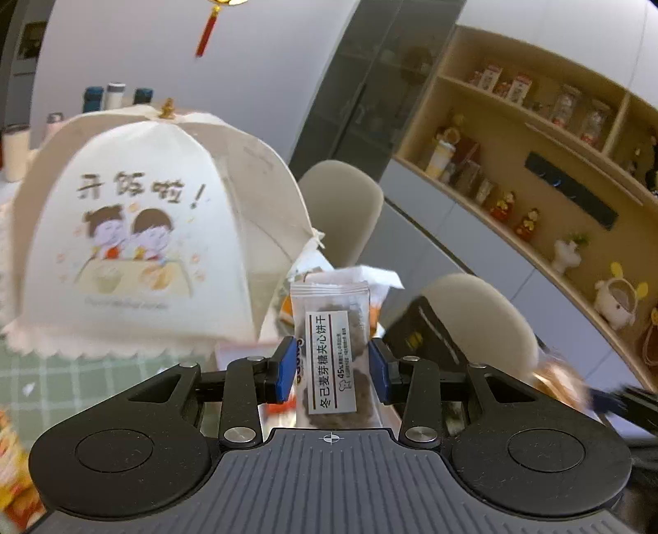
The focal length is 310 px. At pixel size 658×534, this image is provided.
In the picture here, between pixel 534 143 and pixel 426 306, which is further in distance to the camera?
pixel 534 143

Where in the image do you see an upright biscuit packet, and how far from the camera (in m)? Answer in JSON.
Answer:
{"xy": [331, 349], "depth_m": 0.137}

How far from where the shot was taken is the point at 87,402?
254 mm

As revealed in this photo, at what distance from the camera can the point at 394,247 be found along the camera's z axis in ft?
4.699

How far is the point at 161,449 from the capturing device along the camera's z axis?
0.051 meters

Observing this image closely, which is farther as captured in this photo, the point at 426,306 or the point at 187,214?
the point at 426,306

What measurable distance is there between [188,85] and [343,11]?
1100 mm

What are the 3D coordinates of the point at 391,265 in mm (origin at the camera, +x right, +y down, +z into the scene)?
(293, -30, 1449)

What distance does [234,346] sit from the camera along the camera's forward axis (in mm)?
350

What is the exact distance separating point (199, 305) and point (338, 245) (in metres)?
0.785

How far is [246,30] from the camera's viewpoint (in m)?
1.322

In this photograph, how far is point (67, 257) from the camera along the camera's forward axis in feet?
0.933

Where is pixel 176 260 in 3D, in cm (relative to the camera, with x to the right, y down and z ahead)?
(-19.8, -1.5, 36.1)

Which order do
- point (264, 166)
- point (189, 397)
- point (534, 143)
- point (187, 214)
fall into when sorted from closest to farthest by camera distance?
point (189, 397)
point (187, 214)
point (264, 166)
point (534, 143)

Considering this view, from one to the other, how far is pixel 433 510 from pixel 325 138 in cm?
196.4

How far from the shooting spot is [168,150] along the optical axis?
1.199 ft

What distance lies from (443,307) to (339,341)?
720mm

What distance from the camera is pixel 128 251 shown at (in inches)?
12.92
